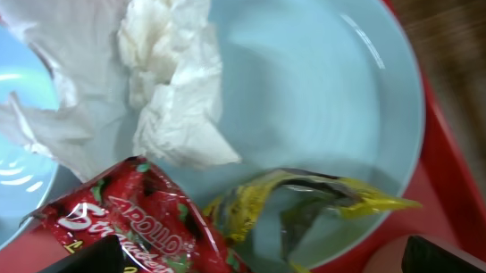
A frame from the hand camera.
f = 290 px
After a top-bottom mirror of this image, would the part of the red tray near [453, 219] sit in the left or right half?
1. left
2. right
2. right
Suppose the image is cut down the middle and the two halves trade places. Would the red wrapper near [131, 204] then sit in the right-hand half?
1. yes
2. no
1. yes
Where should a robot be, left or right of the red tray near [453, 219], to pull it away from the side edge of the picture it's nearest?
1. left
2. right
1. left
To look directly at the white tissue near [167, 34], should a person facing the camera head-on turn right or left?
1. right
2. left
1. right
